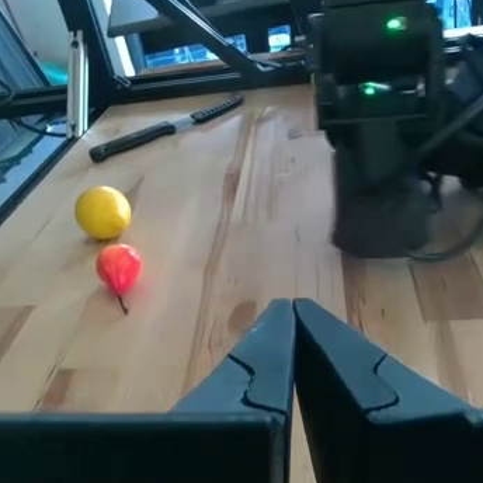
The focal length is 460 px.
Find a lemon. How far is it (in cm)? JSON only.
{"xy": [100, 207], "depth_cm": 36.8}
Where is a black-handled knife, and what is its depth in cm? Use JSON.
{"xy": [148, 135], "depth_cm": 54.4}
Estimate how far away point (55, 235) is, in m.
0.40
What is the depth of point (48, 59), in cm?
326.1
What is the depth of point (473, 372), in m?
0.24
